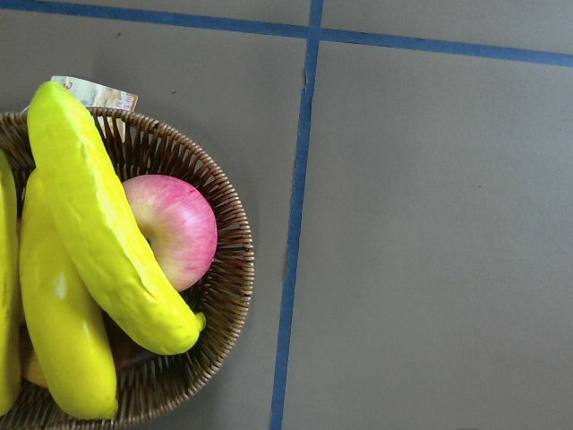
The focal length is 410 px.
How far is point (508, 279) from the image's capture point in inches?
13.55

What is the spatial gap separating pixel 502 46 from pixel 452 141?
89 millimetres

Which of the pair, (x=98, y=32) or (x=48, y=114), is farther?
(x=98, y=32)

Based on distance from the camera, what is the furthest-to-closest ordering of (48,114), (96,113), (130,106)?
(130,106) → (96,113) → (48,114)

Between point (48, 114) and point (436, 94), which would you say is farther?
point (436, 94)

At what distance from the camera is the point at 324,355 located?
341 millimetres

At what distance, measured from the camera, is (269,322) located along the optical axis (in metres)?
0.340

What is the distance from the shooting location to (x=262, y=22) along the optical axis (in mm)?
339

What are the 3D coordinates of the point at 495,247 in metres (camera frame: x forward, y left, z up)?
(0.344, -0.173, -0.028)

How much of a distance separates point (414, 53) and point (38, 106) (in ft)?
0.912

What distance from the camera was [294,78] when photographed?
33.9cm

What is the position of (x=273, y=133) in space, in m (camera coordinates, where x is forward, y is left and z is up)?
(0.339, 0.012, 0.065)

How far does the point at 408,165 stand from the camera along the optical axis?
0.341 m

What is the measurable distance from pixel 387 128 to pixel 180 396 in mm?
259

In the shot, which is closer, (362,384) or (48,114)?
(48,114)

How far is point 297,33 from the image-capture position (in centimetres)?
33.9

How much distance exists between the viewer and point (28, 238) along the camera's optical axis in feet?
0.825

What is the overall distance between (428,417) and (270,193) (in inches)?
8.94

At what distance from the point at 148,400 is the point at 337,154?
0.776ft

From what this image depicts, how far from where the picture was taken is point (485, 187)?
34.3 cm

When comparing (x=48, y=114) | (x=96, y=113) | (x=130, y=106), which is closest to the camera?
(x=48, y=114)

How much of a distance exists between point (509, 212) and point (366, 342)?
160mm

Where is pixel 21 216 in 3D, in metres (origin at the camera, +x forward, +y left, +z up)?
(0.275, 0.178, -0.002)
